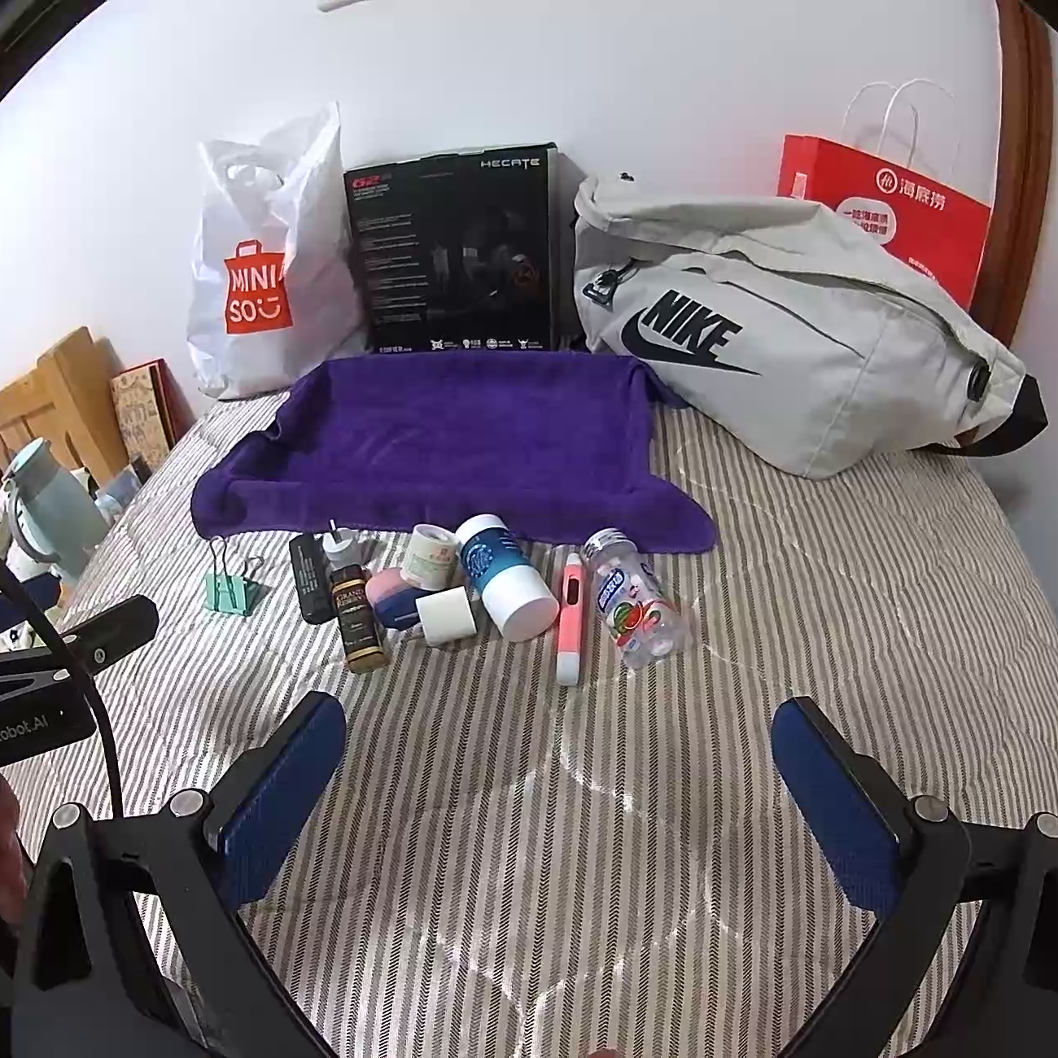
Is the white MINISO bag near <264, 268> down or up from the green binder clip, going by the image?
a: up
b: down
a
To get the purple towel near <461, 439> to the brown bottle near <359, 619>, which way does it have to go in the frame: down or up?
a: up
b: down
b
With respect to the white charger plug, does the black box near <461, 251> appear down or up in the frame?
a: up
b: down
a
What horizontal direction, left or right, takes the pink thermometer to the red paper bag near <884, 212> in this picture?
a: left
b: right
b
